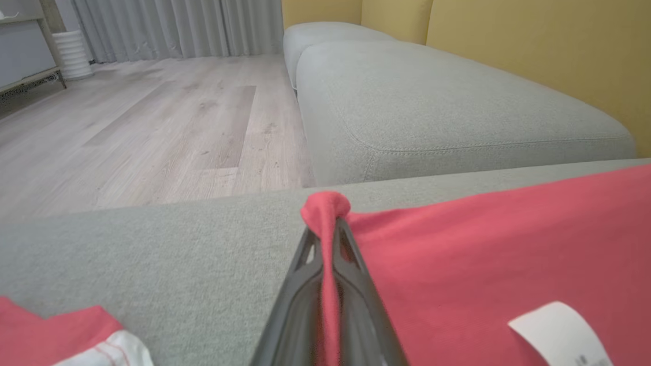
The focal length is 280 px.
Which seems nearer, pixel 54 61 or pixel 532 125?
pixel 532 125

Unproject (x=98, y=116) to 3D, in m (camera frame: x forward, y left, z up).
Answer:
(1.563, 1.256, 0.368)

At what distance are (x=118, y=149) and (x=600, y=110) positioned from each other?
1.61 metres

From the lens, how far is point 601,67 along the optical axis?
593 mm

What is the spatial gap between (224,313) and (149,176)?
40.94 inches

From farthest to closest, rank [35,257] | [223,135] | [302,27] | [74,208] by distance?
1. [302,27]
2. [223,135]
3. [74,208]
4. [35,257]

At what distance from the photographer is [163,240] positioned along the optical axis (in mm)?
208

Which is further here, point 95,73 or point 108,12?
point 108,12

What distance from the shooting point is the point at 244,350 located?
12.8cm

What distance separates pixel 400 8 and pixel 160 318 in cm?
185.6

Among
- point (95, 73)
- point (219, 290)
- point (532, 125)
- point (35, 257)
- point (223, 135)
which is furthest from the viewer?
point (95, 73)

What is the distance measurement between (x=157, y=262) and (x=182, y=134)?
1293 mm

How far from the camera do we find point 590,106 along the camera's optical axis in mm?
566

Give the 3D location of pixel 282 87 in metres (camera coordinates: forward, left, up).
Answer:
(2.006, 0.298, 0.657)

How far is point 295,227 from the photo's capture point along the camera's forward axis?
213 mm

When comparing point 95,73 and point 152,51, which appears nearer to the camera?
point 95,73

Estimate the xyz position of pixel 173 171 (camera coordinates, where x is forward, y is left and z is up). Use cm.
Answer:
(104.4, 56.1, 4.3)

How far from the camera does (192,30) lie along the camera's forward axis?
3019mm

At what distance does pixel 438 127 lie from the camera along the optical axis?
45.3 centimetres

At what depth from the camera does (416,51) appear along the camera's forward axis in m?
0.95

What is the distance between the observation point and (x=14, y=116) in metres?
1.61

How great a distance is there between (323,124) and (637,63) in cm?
62.6

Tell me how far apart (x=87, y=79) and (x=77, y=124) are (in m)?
1.25
